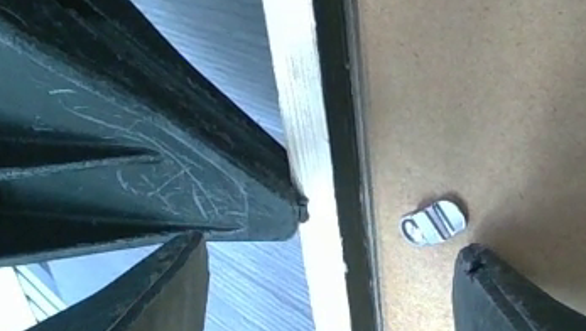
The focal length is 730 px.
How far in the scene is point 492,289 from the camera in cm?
11.2

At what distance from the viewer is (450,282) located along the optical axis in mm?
157

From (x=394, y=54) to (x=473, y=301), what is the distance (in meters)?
0.048

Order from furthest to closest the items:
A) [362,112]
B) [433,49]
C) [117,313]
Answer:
1. [362,112]
2. [433,49]
3. [117,313]

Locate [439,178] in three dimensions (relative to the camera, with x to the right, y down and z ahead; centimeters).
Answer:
(2.9, 0.3, 14.4)

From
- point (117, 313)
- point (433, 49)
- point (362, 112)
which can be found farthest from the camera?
point (362, 112)

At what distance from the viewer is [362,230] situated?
16.9 cm

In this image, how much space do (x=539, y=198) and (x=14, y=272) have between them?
54.3cm

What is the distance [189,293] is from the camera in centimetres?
13.3

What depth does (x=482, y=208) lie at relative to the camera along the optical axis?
0.456ft

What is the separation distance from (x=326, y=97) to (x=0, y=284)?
1.679 feet

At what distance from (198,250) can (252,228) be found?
0.030m

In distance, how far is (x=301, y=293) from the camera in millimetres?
234

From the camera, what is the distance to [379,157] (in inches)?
6.11

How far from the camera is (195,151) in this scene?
0.156m

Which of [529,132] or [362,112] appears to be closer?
[529,132]

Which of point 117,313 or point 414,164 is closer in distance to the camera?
point 117,313

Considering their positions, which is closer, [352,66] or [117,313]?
[117,313]

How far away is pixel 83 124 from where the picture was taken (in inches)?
6.08

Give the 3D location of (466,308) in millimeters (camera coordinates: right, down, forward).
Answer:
(32, 26, 130)

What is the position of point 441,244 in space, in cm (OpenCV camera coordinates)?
(3.2, 1.7, 15.3)

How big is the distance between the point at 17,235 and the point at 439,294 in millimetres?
96

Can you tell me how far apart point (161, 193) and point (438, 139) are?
0.210 ft
